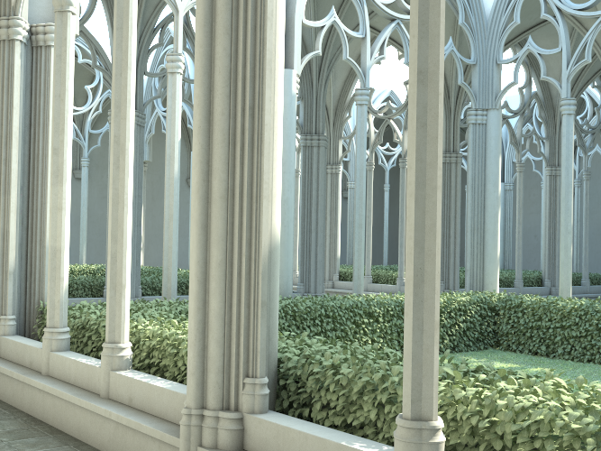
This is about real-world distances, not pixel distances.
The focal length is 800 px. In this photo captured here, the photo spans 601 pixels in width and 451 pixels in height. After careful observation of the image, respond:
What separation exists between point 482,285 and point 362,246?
2.88m

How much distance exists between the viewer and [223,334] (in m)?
5.05

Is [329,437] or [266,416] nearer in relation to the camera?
[329,437]

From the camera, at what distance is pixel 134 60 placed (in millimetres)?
6644

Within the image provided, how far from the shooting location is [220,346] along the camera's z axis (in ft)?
16.5

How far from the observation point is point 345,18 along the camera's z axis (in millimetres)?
17466

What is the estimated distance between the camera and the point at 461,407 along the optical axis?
13.7ft

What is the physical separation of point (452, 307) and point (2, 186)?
21.9 feet

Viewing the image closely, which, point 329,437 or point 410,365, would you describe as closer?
point 410,365

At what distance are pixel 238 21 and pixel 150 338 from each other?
3.12m

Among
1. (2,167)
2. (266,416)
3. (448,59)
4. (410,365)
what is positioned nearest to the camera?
(410,365)

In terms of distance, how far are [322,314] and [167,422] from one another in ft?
16.1

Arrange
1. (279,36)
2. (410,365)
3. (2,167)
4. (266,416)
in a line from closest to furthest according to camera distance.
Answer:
(410,365), (266,416), (279,36), (2,167)

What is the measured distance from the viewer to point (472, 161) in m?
14.0

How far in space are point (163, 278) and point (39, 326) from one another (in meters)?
1.86

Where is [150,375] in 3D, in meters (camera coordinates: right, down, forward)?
(-1.19, 1.18, 6.26)

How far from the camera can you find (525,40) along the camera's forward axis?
2263 centimetres

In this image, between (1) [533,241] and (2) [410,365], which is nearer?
(2) [410,365]

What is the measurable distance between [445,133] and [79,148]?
43.5 ft

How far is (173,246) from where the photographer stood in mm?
10172

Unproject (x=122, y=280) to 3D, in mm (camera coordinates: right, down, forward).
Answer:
(-1463, 454, 6490)

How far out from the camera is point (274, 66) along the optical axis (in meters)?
5.18

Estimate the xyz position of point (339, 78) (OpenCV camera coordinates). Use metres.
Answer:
(1.13, -4.33, 23.58)
